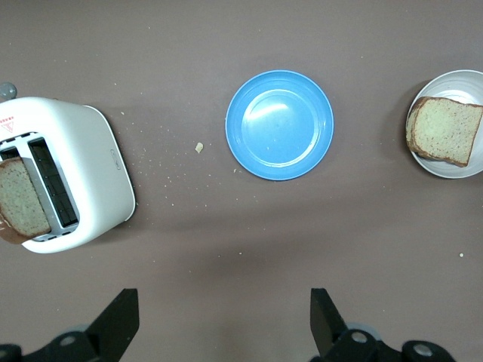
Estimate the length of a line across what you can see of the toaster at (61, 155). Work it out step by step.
True span ≈ 20.9 cm
Edge pixels: (47, 99), (84, 242)
Apparent span = √((84 − 47)² + (242 − 99)²) = 148 px
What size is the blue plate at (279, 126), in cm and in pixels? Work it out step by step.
True span ≈ 19.8 cm
Edge pixels: (279, 70), (279, 179)
Apparent span = 179 − 70 = 109 px
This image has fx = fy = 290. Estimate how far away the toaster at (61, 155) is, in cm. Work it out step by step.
Distance from the camera = focal length × true span ÷ apparent span = 290 × 20.9 ÷ 148 = 41.0 cm
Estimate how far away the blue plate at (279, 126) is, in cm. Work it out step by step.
Distance from the camera = focal length × true span ÷ apparent span = 290 × 19.8 ÷ 109 = 52.7 cm
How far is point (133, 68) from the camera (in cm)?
53.8
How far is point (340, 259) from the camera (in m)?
0.59
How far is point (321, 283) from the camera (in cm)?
59.9
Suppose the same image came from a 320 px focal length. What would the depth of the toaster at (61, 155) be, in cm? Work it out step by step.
Distance from the camera = focal length × true span ÷ apparent span = 320 × 20.9 ÷ 148 = 45.2 cm
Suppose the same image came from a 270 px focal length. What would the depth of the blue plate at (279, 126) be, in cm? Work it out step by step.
Distance from the camera = focal length × true span ÷ apparent span = 270 × 19.8 ÷ 109 = 49.0 cm
